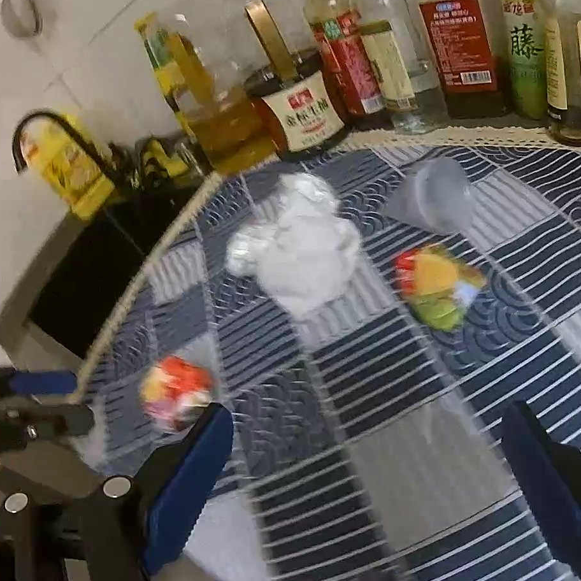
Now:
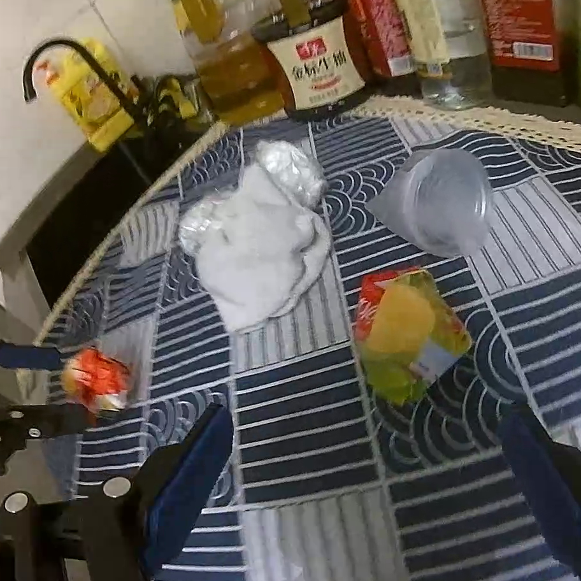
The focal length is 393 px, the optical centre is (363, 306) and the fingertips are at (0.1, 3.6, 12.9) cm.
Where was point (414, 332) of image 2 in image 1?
[447, 278]
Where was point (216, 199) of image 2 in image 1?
[255, 224]
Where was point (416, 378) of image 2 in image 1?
[457, 305]
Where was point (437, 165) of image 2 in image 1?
[432, 171]
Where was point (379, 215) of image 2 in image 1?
[393, 214]
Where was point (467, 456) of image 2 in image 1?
[507, 351]
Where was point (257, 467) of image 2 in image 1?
[349, 409]
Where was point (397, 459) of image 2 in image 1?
[458, 368]
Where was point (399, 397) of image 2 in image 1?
[448, 324]
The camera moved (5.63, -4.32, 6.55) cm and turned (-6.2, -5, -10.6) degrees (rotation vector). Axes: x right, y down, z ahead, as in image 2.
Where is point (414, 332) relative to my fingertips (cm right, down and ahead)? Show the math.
Same point in image 1: (447, 278)
Lens distortion: small
Corrected for the turn = (447, 278) rotated by (6.2, 5, 10.6) degrees = (493, 254)
Parallax in x = 493 - 414 = 79 px
Pixels from centre = 493 - 363 = 130 px
Depth = (focal length * move right - pixels from centre * move ahead) / parallax = (393 * 5.63 - 130 * 6.55) / 79 = (2212.59 - 851.5) / 79 = 1361.09 / 79 = 17.2 cm
Right of the camera = (x - centre x) * depth / focal length = (414 - 363) * 17.2 / 393 = 2.2 cm
Down from the camera = (y - centre y) * depth / focal length = (332 - 306) * 17.2 / 393 = 1.1 cm
Offset = (right, down, depth) - fingertips = (2.2, 1.1, 17.2) - (0.1, 3.6, 12.9) = (2.1, -2.5, 4.3) cm
Is that point where the fingertips would close? no
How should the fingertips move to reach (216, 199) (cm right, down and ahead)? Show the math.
Same point in image 1: (255, 224)
Lens distortion: too large to triangulate
Depth ≈ 25.8 cm
Right of the camera ≈ -10.5 cm
Down from the camera ≈ -7.7 cm
Offset = (right, down, depth) - fingertips = (-10.5, -7.7, 25.8) - (0.1, 3.6, 12.9) = (-10.6, -11.3, 12.9) cm
Is that point where the fingertips would close? no
